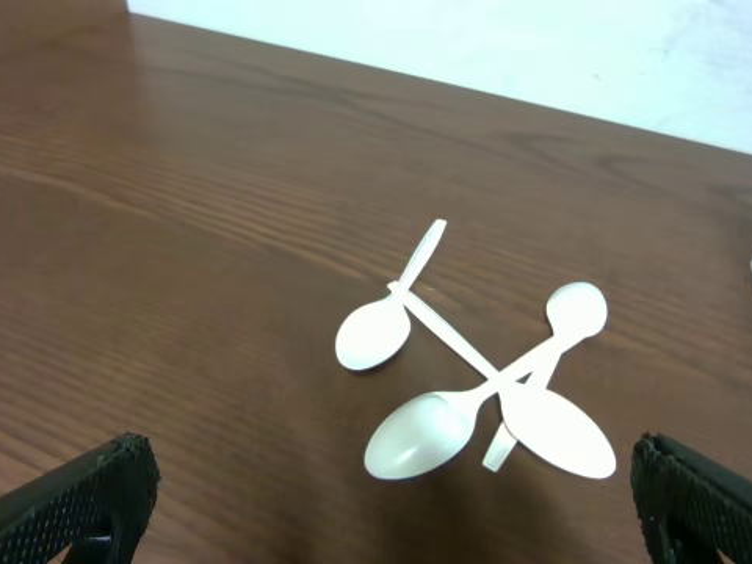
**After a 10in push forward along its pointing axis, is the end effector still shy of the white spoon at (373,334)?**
no

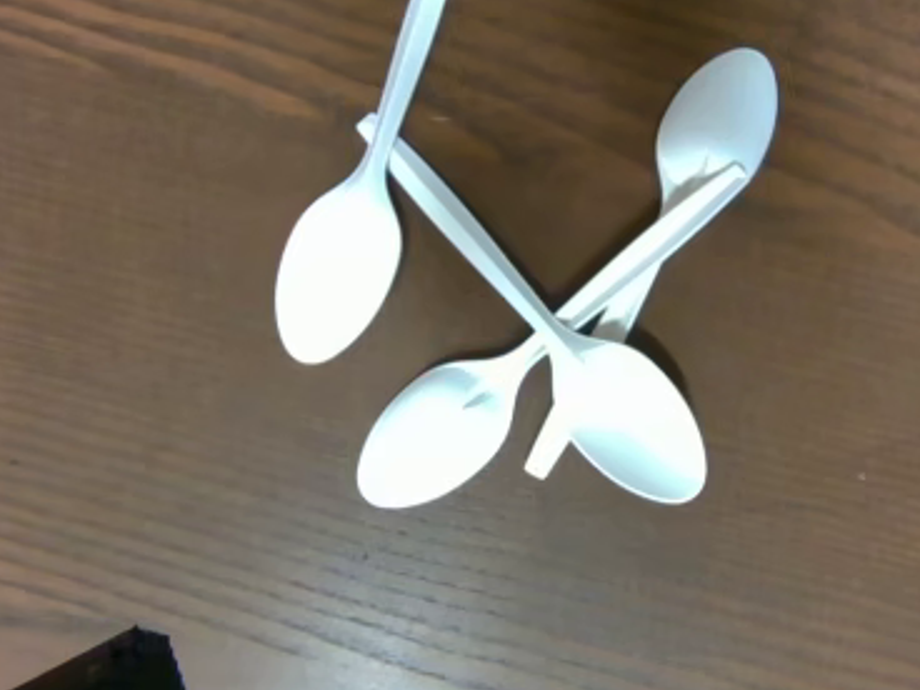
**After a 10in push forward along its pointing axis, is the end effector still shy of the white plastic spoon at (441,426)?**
no

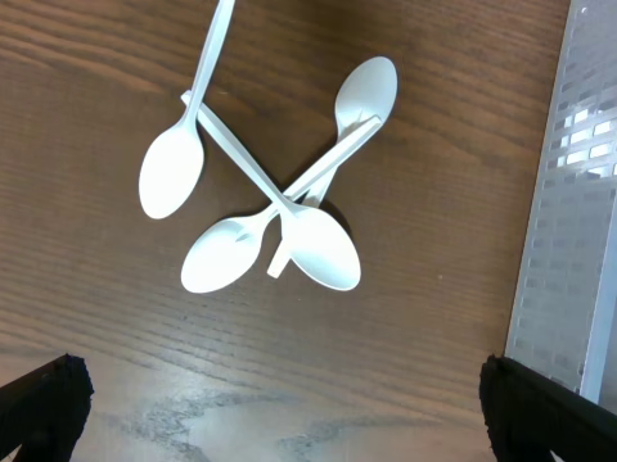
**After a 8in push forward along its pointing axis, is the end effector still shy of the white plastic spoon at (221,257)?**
no

